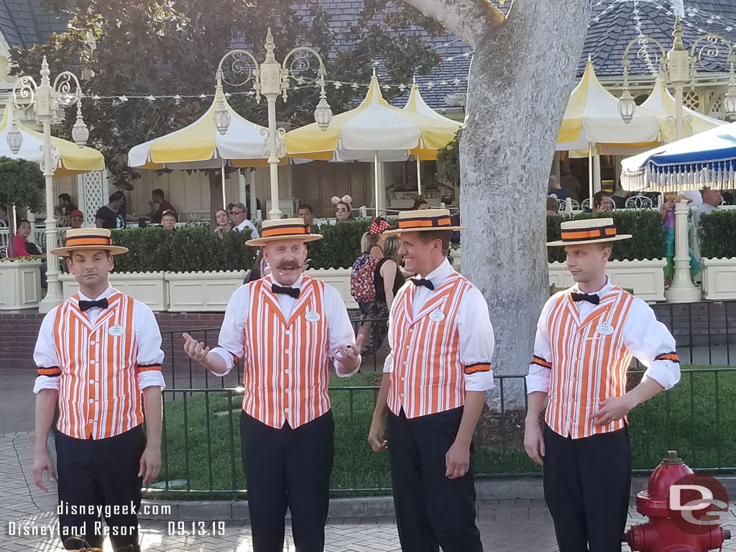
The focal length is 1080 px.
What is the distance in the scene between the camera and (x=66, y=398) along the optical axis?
499cm

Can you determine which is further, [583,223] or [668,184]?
[668,184]

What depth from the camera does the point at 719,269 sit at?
12.6 m

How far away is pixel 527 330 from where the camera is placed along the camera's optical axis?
25.9 ft

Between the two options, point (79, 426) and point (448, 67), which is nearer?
point (79, 426)

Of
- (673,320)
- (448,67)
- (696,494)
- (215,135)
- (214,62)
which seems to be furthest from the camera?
(448,67)

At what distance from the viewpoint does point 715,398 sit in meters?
7.92

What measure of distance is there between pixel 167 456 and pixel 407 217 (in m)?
3.56

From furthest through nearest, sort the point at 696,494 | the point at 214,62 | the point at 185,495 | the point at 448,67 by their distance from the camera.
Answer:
the point at 448,67, the point at 214,62, the point at 185,495, the point at 696,494

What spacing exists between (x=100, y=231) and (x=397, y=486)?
6.11 feet

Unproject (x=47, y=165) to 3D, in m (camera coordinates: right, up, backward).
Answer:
(-4.27, 1.47, -14.30)

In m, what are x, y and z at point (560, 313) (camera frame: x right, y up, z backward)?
(0.84, -0.16, -4.70)

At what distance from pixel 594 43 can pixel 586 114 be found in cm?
787

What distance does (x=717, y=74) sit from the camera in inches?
784

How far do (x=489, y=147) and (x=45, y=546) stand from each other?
4000 mm

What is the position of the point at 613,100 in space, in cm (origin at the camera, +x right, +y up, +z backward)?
(349, 249, -1530)

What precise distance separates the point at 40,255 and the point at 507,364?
31.0 ft

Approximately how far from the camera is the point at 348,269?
13.1 m

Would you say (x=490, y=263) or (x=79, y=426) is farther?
(x=490, y=263)

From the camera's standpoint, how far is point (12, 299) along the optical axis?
14.3 m

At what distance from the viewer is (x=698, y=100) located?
20.7 metres

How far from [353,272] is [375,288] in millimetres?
327

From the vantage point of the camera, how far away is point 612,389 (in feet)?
15.0
